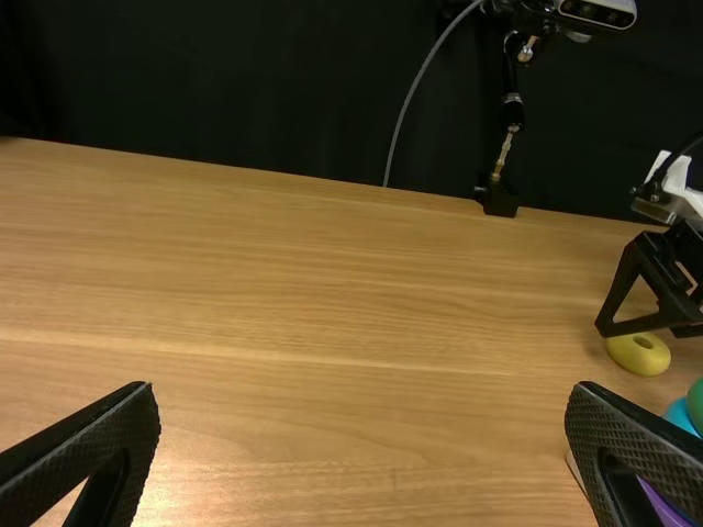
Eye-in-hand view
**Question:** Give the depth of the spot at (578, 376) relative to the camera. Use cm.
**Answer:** 34.6

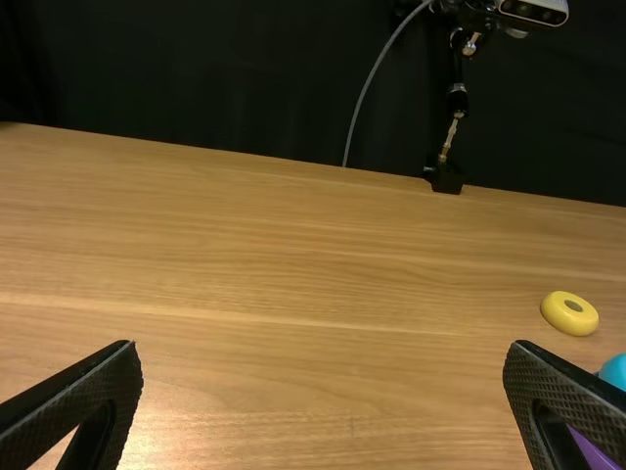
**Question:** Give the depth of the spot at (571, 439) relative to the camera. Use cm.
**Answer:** 6.4

